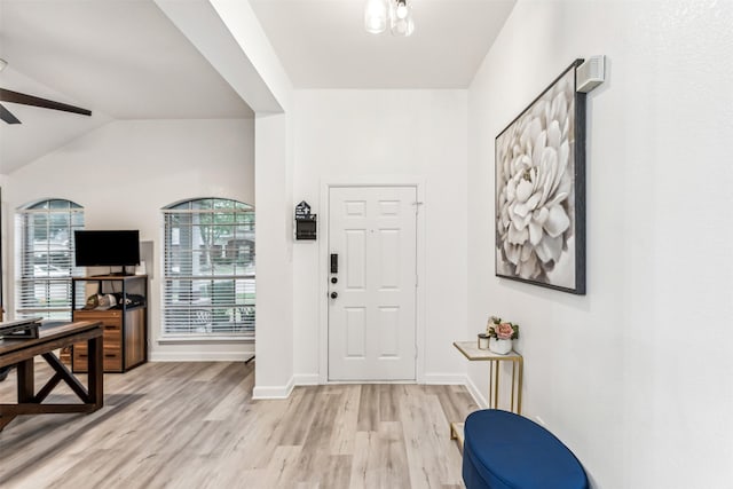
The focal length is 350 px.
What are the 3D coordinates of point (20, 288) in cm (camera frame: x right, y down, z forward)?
(-450, 57, 450)

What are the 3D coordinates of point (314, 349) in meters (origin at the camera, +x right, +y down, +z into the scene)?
(-0.53, 1.08, 3.53)

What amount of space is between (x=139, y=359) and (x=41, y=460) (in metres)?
2.00

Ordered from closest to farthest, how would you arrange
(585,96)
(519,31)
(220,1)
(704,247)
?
(704,247) → (585,96) → (220,1) → (519,31)

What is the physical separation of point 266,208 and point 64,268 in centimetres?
332

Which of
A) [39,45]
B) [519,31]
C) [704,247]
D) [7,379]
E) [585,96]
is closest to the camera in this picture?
[704,247]

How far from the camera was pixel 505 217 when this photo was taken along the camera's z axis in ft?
7.88

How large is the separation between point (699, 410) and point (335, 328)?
2.91 metres

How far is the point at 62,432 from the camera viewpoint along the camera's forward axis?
261cm

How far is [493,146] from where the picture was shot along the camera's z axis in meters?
2.79

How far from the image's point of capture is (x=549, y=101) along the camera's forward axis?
1.76 metres

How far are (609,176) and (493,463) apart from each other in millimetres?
1211

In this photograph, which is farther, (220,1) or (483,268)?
(483,268)

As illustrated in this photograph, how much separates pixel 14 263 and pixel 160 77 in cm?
339

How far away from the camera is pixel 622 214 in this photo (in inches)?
49.7

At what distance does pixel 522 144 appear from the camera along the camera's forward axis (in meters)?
2.09

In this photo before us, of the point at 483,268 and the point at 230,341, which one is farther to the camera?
the point at 230,341

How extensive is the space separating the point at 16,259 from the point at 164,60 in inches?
143

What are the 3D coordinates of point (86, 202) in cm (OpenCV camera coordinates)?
(-353, -53, 436)

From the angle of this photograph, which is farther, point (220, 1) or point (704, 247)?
point (220, 1)

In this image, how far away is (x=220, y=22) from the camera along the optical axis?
188 centimetres

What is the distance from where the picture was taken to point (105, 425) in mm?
2715

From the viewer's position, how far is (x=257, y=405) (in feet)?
10.0
